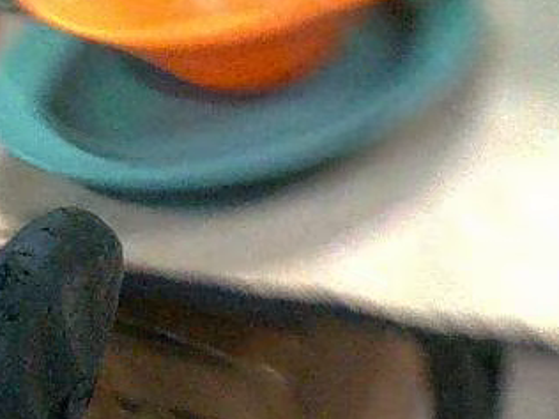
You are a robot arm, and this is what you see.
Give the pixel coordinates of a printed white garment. No printed white garment in view, so I can't say.
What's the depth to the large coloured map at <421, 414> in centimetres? I don't see a large coloured map.
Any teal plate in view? yes
